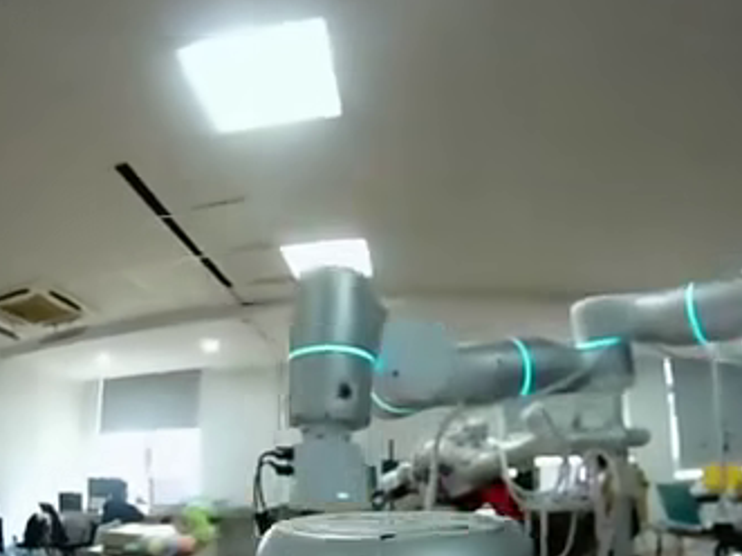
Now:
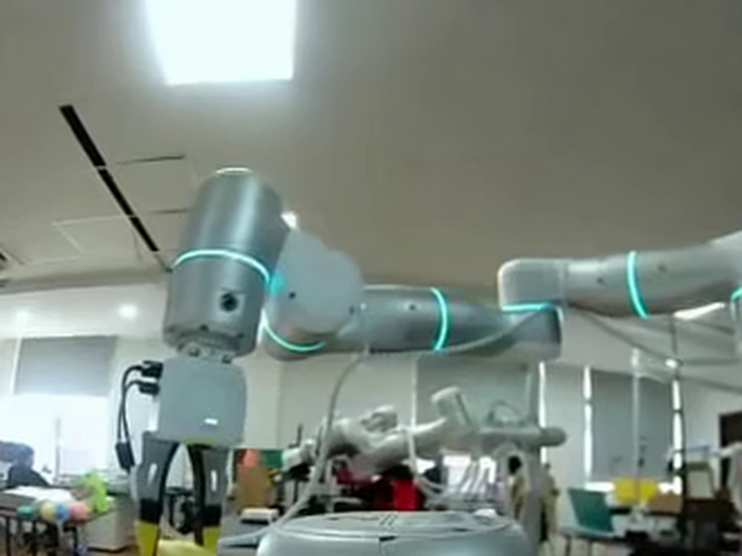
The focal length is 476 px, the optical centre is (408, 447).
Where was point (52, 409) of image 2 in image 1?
[141, 442]
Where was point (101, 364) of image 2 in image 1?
[188, 396]
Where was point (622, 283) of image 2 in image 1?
[683, 316]
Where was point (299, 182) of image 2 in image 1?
[365, 212]
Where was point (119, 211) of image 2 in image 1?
[189, 254]
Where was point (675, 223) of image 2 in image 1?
[732, 206]
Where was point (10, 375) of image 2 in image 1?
[95, 415]
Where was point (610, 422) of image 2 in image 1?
[694, 407]
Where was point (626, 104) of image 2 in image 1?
[666, 96]
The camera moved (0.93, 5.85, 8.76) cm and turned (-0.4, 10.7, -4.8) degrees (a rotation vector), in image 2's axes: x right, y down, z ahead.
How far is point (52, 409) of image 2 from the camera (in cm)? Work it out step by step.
Match in image 1: (141, 442)
Lens distortion: too large to triangulate
Depth: about 392.6 cm
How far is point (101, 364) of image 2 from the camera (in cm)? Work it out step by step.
Match in image 1: (188, 396)
Lens distortion: too large to triangulate
Depth: about 412.7 cm
